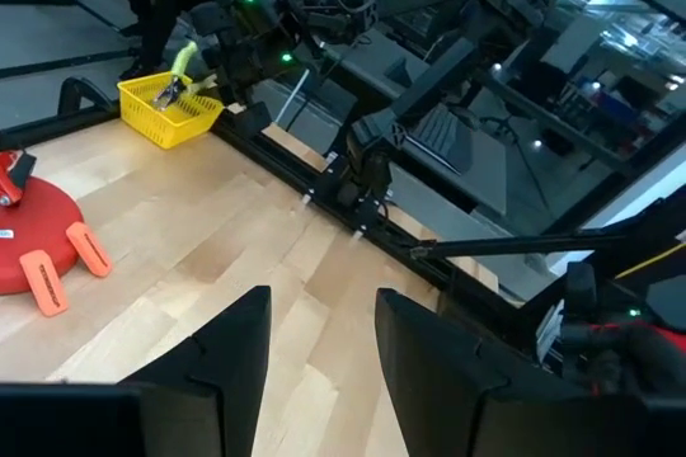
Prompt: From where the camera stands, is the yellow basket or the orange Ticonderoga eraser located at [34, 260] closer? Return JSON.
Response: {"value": "orange Ticonderoga eraser"}

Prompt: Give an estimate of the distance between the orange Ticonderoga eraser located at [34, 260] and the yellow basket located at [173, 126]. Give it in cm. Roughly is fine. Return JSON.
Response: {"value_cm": 30}

